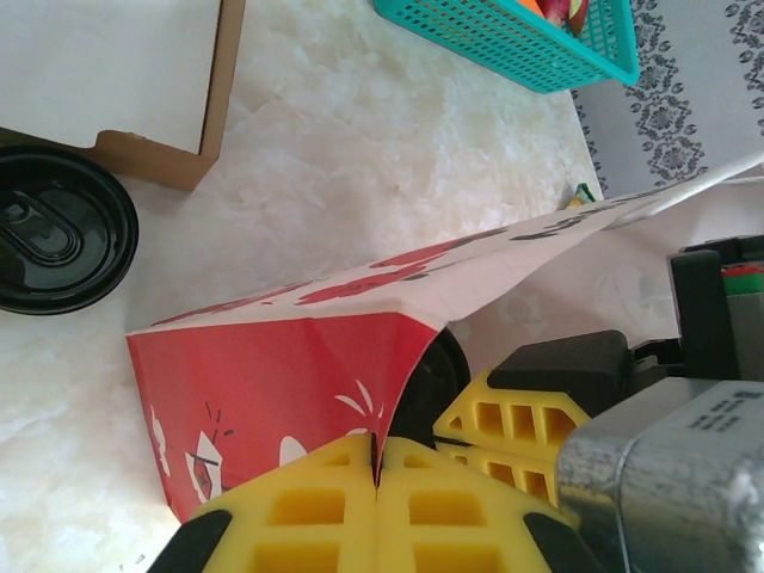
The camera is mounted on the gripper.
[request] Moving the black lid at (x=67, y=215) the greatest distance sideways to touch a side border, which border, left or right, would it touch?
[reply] Right
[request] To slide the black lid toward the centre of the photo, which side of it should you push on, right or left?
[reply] Left
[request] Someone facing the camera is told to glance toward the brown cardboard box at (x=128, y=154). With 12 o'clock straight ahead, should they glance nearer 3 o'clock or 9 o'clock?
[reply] 3 o'clock
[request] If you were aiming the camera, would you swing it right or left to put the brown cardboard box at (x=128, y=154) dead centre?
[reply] Left
